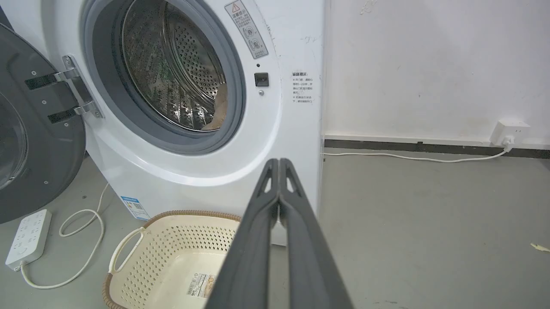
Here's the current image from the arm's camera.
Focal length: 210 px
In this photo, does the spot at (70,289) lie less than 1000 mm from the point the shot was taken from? Yes
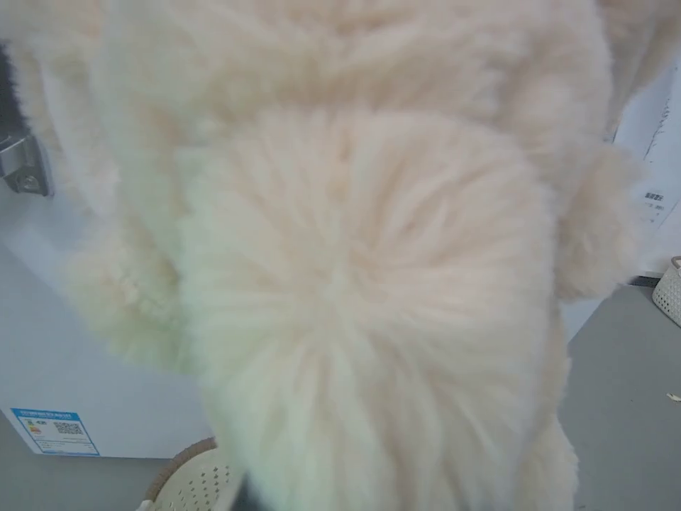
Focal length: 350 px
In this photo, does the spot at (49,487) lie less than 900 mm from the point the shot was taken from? Yes
